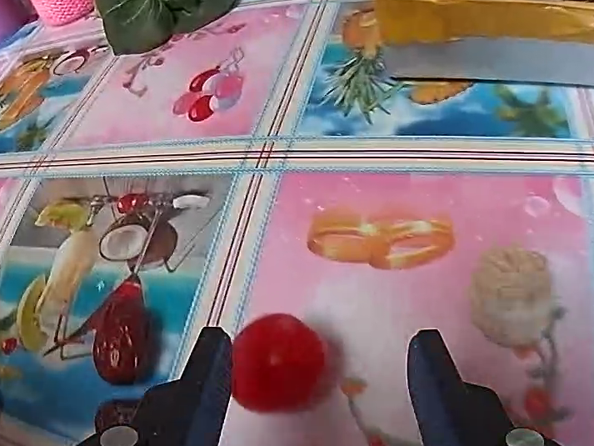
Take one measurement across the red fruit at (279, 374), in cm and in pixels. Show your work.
Real size ≈ 2.9 cm
Opposite edges: (279, 313), (279, 411)
Size in the image = 411 - 313 = 98 px
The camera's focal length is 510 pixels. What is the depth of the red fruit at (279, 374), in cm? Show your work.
Depth = focal length · real size / size in the image = 510 · 2.9 / 98 = 15.1 cm
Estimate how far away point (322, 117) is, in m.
0.24
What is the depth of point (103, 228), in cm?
22.4
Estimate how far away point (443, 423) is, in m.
0.09
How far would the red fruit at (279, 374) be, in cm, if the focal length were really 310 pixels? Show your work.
Depth = focal length · real size / size in the image = 310 · 2.9 / 98 = 9.2 cm
